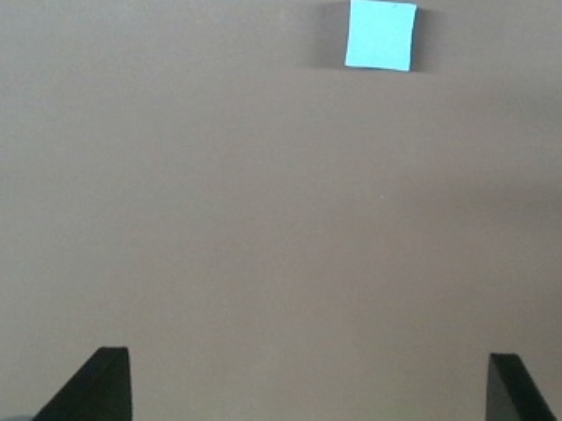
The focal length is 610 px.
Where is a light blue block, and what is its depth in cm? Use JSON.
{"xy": [379, 43], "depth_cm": 54.4}
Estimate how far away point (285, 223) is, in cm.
65.1
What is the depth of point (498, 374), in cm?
14.1
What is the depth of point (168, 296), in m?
0.68
